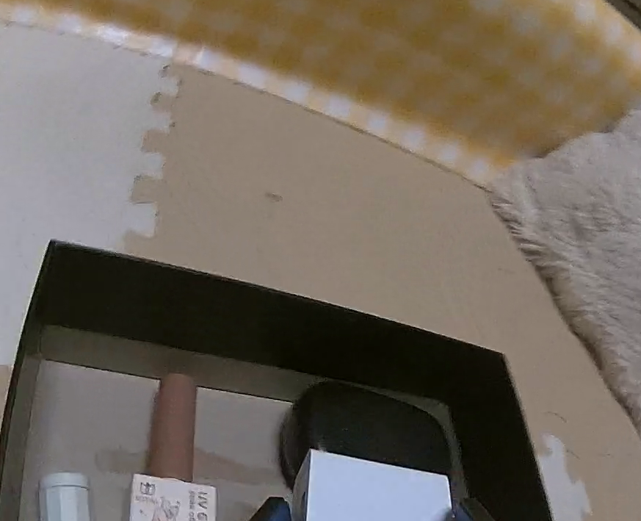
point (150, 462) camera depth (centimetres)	18.6
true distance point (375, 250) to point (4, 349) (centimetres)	24.3
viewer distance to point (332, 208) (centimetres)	37.7
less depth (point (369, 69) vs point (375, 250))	point (375, 250)
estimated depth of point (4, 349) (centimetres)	20.1
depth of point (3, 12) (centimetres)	34.6
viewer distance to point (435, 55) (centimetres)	42.2
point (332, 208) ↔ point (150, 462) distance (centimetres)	23.1
